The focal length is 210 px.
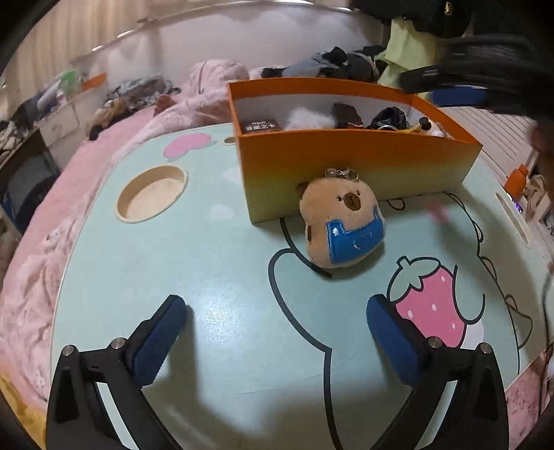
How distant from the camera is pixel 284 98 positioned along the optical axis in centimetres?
18.6

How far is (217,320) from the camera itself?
108 millimetres

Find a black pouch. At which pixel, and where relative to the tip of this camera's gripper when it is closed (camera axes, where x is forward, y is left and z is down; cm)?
(390, 118), offset (4.3, -11.8, -15.7)

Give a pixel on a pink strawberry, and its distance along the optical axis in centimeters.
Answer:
[429,308], 10.6 centimeters

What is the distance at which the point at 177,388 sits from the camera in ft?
0.270

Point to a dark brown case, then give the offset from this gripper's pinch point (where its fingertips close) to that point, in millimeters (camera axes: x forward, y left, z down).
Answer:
(347, 116), offset (49, -71, -154)

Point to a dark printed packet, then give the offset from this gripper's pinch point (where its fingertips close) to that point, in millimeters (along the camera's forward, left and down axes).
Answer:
[260, 126], offset (56, 15, -140)

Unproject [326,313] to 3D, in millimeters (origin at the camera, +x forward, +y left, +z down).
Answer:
(110, -27, 43)

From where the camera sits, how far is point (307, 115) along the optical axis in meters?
0.204

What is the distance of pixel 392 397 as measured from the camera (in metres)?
0.076

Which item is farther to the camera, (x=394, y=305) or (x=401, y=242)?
(x=401, y=242)

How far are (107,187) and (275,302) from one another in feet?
0.770

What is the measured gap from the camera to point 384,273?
0.407 feet

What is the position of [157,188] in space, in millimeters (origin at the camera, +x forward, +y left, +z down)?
(192, 124, -49)

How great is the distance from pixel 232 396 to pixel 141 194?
0.204 m

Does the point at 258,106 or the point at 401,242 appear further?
the point at 258,106

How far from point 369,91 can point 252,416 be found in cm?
30.4

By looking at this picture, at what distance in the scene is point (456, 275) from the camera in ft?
0.387

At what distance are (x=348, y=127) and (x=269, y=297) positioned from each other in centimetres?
16.0

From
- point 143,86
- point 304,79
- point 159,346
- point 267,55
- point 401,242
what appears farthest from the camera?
point 267,55

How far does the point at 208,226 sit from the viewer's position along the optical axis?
149 mm
